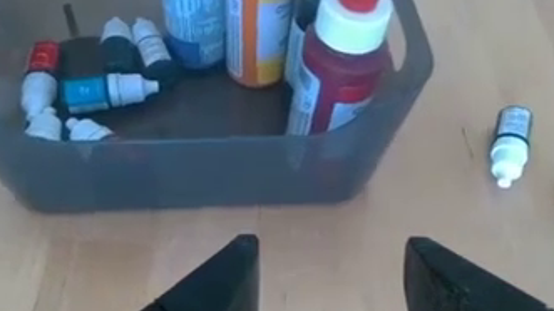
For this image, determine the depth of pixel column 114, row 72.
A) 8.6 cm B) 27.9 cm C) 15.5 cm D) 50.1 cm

B

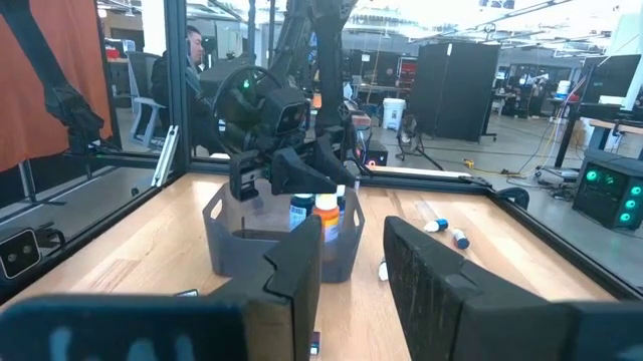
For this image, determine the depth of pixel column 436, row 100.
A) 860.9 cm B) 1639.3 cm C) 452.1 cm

C

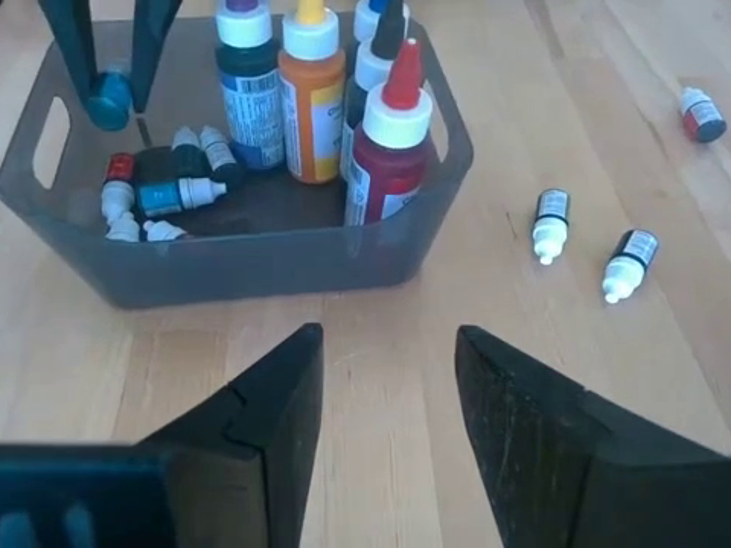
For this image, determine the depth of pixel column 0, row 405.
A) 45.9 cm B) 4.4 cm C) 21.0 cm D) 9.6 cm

C

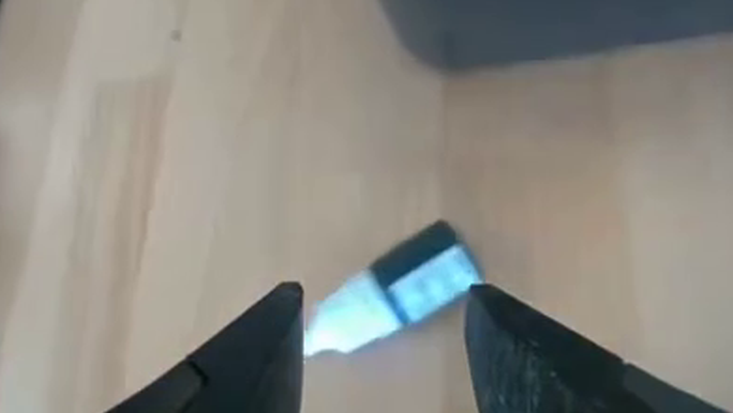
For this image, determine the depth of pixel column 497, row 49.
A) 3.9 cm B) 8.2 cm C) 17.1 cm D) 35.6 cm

C

